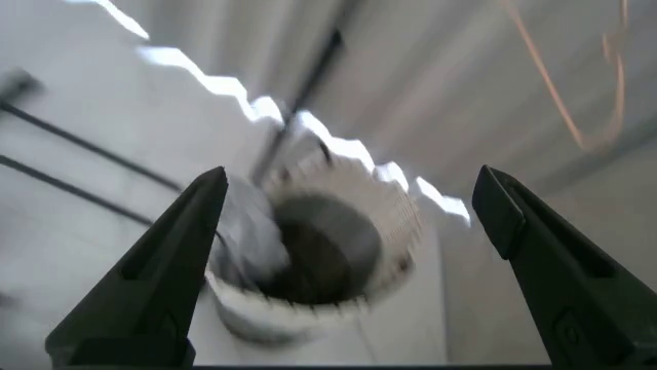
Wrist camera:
(1) What's the camera depth reading for pixel column 115, row 109?
A: 163.5 cm
B: 74.6 cm
C: 110.4 cm
Solution: C: 110.4 cm
(2) is pixel column 501, row 60 behind pixel column 468, row 235 depth-wise
A: Yes
B: No
Solution: B: No
(3) Where along the depth axis is pixel column 309, row 322, counting from the camera?
A: 90.8 cm
B: 139.8 cm
C: 215.3 cm
D: 59.0 cm
Solution: D: 59.0 cm
(4) From the camera, how far is pixel column 326, row 293?
A: 289.5 cm
B: 171.2 cm
C: 59.9 cm
D: 101.2 cm
Solution: D: 101.2 cm
(5) What depth does the camera see pixel column 60, row 51 at?
A: 194.6 cm
B: 111.7 cm
C: 36.7 cm
D: 64.1 cm
Solution: B: 111.7 cm
(6) Can you measure pixel column 60, row 51 to pixel column 468, row 235?
A: 169.9 cm
B: 120.6 cm
C: 85.5 cm
Solution: A: 169.9 cm
